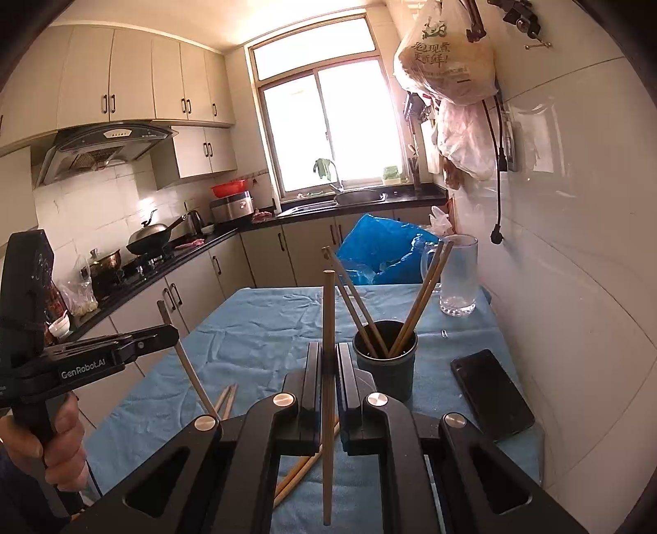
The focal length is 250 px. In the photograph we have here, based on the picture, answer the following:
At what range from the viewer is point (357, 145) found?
6.138 feet

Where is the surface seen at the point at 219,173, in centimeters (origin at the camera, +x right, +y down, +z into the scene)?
(-92.7, -99.3, 195.5)

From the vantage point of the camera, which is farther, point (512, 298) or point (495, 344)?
point (512, 298)

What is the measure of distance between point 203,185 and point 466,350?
2404 millimetres

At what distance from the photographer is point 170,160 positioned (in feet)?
4.651

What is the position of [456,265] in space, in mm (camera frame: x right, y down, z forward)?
(252, -36, 432)

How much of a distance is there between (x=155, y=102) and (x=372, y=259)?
5.541 ft

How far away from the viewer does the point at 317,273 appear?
5.767 feet

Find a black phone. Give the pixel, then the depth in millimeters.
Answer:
(491, 392), 273 millimeters

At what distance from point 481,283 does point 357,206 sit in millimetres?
911

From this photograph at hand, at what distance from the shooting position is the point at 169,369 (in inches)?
18.05

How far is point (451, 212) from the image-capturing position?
1.208 metres

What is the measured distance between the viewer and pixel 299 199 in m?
2.102

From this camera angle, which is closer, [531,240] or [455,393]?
[455,393]

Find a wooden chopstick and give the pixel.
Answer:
(327, 312)

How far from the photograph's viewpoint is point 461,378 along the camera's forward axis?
1.041ft

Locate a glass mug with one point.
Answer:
[460,275]

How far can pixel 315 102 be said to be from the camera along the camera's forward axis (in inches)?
69.88

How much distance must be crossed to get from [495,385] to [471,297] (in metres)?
0.217

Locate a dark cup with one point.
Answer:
(386, 362)

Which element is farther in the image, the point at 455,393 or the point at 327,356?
the point at 455,393
